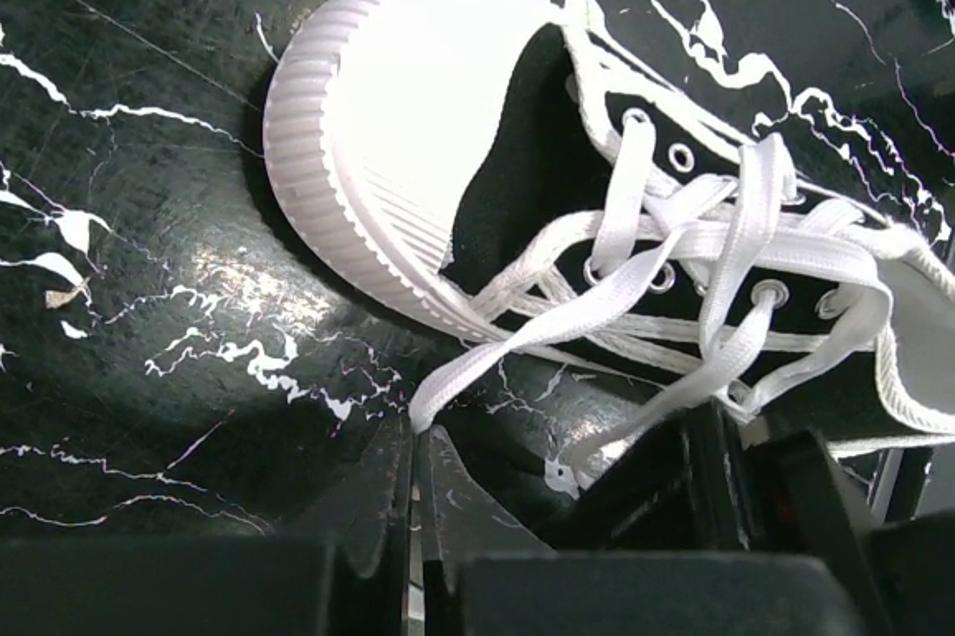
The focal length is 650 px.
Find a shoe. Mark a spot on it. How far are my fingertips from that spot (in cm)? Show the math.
Where the fingertips would meet: pixel (420, 438), depth ≈ 14.9 cm
Shoe: pixel (476, 157), depth ≈ 15.7 cm
Ahead = object depth − fingertip depth = 15.7 − 14.9 = 0.8 cm
Right of the fingertips ≈ 1.4 cm
Down from the fingertips ≈ -6.7 cm
Straight-line distance = √(ahead² + right² + down²) = √(0.8² + 1.4² + (-6.7)²) = 6.9 cm
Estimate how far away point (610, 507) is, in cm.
18.8
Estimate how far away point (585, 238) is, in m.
0.158
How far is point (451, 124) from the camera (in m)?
0.154
